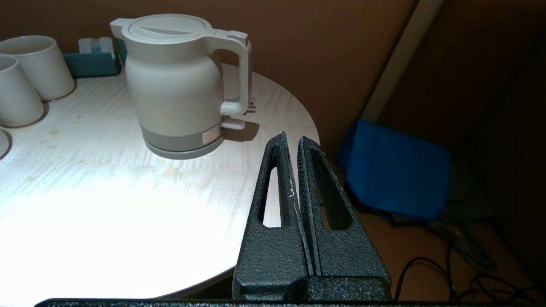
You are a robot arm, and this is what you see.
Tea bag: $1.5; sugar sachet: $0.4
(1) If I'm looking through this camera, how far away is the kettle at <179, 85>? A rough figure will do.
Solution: 35 cm.
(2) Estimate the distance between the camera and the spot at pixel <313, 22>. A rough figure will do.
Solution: 63 cm.
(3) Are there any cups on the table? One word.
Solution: Yes
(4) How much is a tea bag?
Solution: A tea bag costs $1.5.
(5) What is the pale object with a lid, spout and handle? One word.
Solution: Kettle
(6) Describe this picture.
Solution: A black gripper reaches over a pale round table holding a white kettle, some white cups and a teal tray, with a blue object and dark cables off to the right.
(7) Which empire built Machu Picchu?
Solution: The Inca Empire
